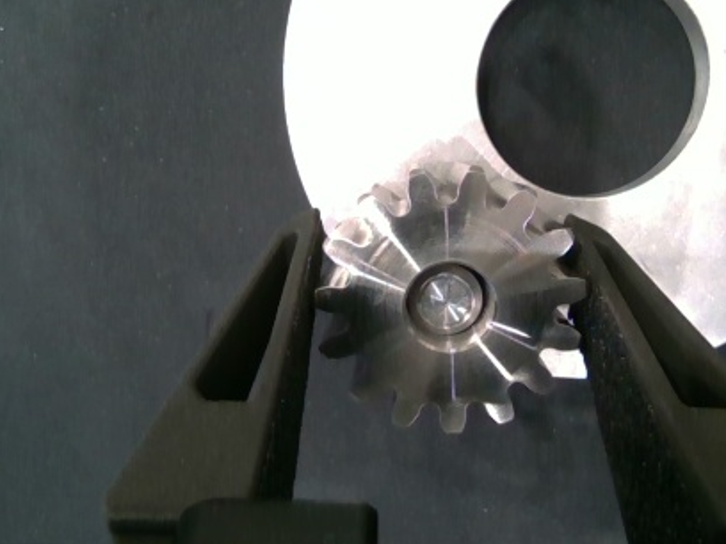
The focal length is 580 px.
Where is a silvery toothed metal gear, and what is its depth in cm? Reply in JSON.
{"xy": [447, 290], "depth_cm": 10.2}
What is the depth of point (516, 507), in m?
0.16
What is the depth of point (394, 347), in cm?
10.3
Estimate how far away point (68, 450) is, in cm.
15.8
